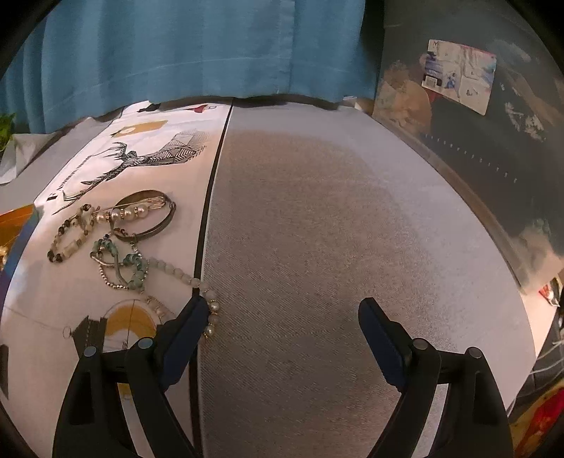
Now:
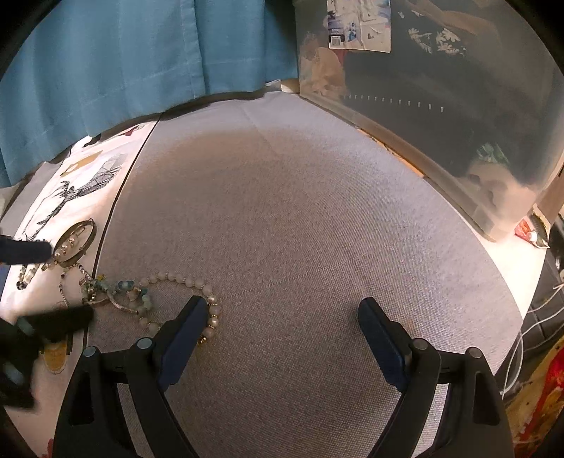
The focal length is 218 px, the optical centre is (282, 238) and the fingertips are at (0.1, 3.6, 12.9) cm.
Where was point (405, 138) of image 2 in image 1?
[476, 192]
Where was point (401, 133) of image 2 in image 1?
[474, 187]
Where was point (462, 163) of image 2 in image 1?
[518, 227]
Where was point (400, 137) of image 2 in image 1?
[471, 189]
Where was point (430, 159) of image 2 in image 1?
[493, 216]
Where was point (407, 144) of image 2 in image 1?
[476, 197]
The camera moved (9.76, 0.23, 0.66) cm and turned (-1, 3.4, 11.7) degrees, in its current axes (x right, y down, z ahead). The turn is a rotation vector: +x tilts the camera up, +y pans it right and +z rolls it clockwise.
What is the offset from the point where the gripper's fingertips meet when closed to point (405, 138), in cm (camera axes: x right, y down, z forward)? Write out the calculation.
Match in image 1: (476, 192)
Lens distortion: too large to triangulate
Estimated depth ≈ 23.6 cm
Right of the camera ≈ 16.5 cm
Down from the camera ≈ -13.5 cm
From the fingertips = (right, down, depth) - fingertips = (16.5, -13.5, 23.6) - (0.1, 3.6, 12.9) = (16.4, -17.1, 10.7) cm
Between the fingers? no
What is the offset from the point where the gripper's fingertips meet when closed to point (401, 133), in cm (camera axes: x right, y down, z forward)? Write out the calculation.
Match in image 1: (474, 187)
Lens distortion: too large to triangulate
Estimated depth ≈ 23.9 cm
Right of the camera ≈ 16.2 cm
Down from the camera ≈ -14.3 cm
From the fingertips = (right, down, depth) - fingertips = (16.2, -14.3, 23.9) - (0.1, 3.6, 12.9) = (16.1, -17.9, 11.0) cm
Between the fingers? no
